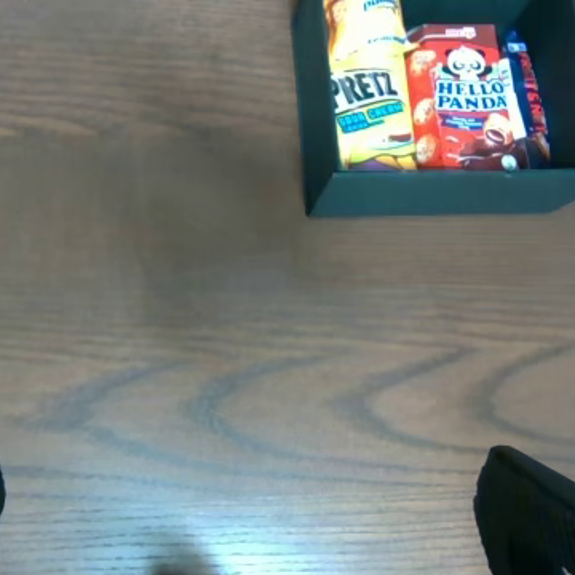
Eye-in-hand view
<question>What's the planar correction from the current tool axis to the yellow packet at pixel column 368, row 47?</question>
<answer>The gripper should go 0.102 metres right and 0.064 metres up.</answer>
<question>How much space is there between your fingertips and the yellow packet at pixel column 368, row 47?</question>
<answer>It's 0.384 metres.</answer>
